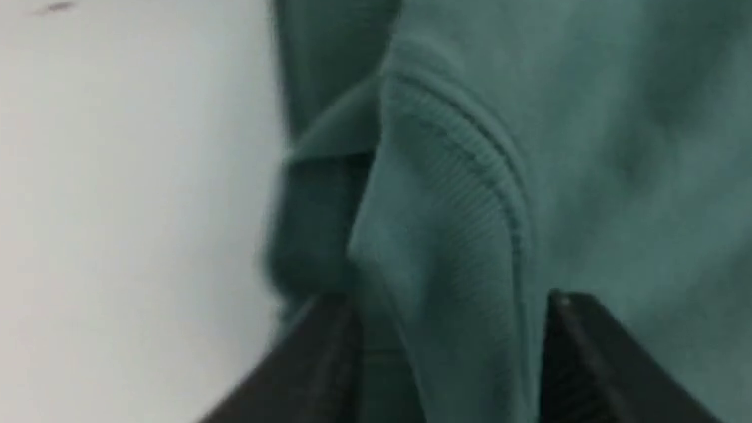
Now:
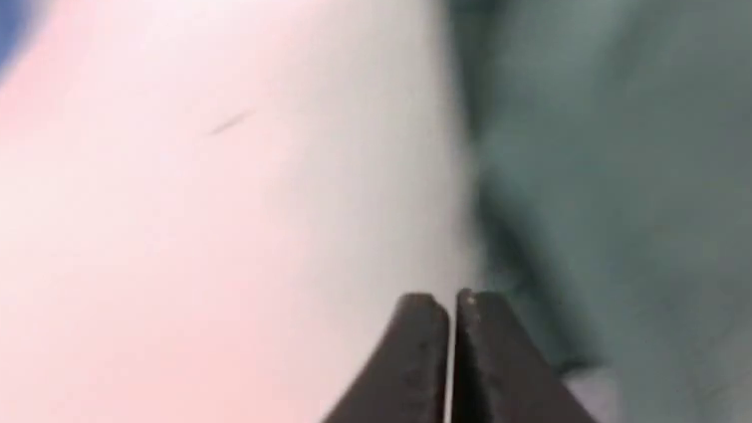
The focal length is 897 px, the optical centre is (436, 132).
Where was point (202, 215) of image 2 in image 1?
[17, 162]
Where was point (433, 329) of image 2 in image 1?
on the gripper
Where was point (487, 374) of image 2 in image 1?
on the gripper
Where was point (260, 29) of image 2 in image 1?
out of view
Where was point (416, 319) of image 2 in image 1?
on the gripper
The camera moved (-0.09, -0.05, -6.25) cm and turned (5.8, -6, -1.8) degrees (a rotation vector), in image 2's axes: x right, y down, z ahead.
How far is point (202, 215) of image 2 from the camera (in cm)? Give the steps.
Match in image 1: (17, 162)
Lens distortion: small
Corrected for the turn = (17, 162) rotated by (-5.8, 6, 1.8) degrees = (122, 239)
Shift in x = 122 - 202 = -80 px
Pixels from centre = 122 - 436 = -314 px
Depth = (focal length × move right - pixels from centre × move ahead) / shift = (897 × (-0.09) - (-314) × (-6.25)) / (-80) = (-80.73 - 1962.5) / (-80) = -2043.23 / (-80) = 25.5 cm
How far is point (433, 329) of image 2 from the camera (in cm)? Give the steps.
Match in image 1: it moves with the camera, so can't triangulate
Estimated depth ≈ 10.1 cm
